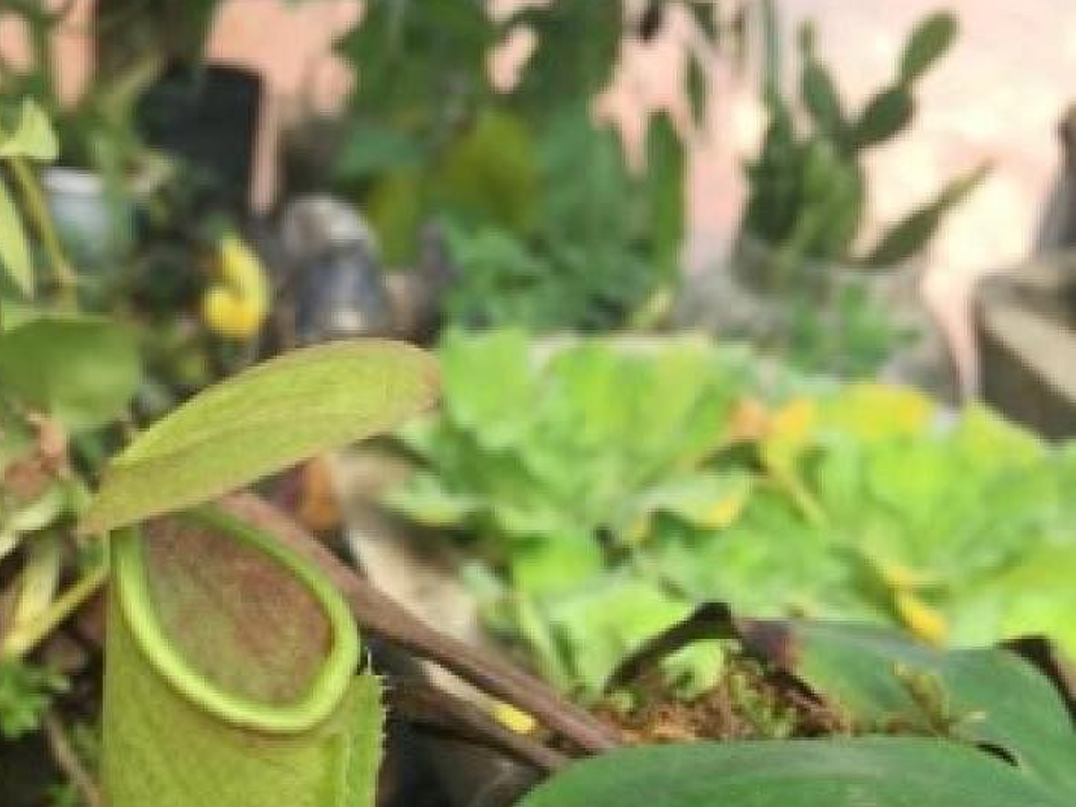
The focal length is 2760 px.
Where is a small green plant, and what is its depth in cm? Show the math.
Location: (834, 155)
Endpoints: (816, 259), (932, 12)
Apparent size = √((932 - 816)² + (259 - 12)²) = 273 px
Actual size ≈ 10.3 cm
Depth = focal length · actual size / apparent size = 2760 · 10.3 / 273 = 104.1 cm
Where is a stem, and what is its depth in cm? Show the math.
Location: (435, 641)
Endpoints: (224, 500), (616, 747)
Apparent size = √((616 - 224)² + (747 - 500)²) = 463 px
Actual size ≈ 8.1 cm
Depth = focal length · actual size / apparent size = 2760 · 8.1 / 463 = 48.3 cm
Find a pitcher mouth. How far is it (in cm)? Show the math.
Location: (202, 682)
Endpoints: (112, 554), (342, 695)
Apparent size = √((342 - 112)² + (695 - 554)²) = 270 px
Actual size ≈ 4.0 cm
Depth = focal length · actual size / apparent size = 2760 · 4.0 / 270 = 40.9 cm
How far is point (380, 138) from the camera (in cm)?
106.4
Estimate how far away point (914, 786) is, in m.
0.42
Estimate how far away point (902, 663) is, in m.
0.50
